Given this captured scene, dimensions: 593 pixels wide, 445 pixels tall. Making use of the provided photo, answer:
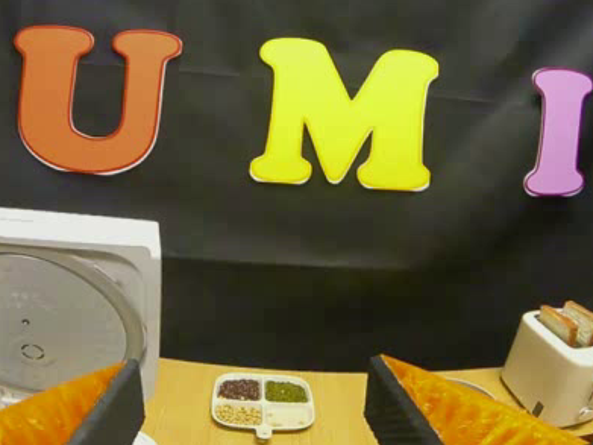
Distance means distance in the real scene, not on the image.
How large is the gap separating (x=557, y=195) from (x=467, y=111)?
27.3cm

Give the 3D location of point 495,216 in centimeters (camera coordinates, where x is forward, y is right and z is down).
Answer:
(90.0, 39.1, -0.3)

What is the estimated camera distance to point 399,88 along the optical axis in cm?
87.0

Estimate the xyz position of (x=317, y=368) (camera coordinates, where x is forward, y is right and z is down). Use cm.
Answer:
(97.5, 4.6, 34.8)

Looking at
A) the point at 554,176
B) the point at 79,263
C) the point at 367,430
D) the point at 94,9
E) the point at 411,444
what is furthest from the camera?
the point at 554,176

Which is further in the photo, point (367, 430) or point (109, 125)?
point (109, 125)

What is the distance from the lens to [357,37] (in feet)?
2.75

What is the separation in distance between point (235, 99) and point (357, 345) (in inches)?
23.62

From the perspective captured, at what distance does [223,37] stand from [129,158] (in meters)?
0.31

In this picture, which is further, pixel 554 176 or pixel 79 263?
pixel 554 176

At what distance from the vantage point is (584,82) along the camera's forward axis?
0.83 meters

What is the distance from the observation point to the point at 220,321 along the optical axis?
92.4cm

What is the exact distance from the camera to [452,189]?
2.945 feet

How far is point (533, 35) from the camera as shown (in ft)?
2.72

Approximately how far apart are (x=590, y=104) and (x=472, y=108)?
0.27 m

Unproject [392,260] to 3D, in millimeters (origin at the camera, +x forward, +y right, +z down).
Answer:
(922, 184, 86)

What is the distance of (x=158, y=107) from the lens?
2.706 ft

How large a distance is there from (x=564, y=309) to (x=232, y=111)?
2.291ft

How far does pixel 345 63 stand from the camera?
2.788 ft

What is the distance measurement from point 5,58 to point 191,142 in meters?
0.41

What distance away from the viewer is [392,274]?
0.93 m

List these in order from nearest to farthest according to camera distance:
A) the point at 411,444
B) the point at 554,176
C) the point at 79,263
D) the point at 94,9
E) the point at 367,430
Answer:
the point at 411,444
the point at 79,263
the point at 367,430
the point at 94,9
the point at 554,176

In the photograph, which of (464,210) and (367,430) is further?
(464,210)
